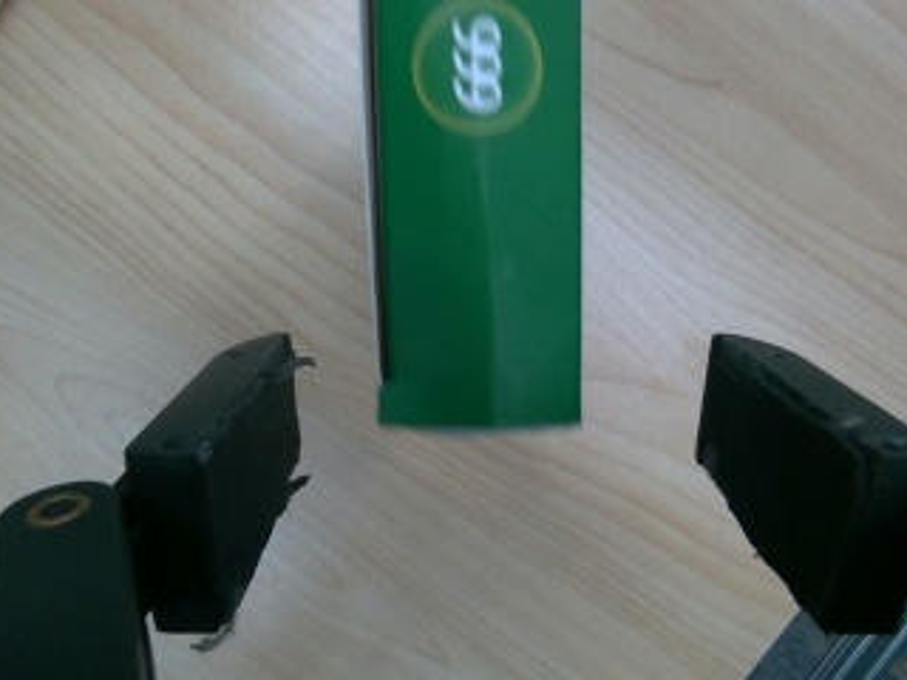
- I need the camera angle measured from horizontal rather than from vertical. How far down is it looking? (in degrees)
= 84
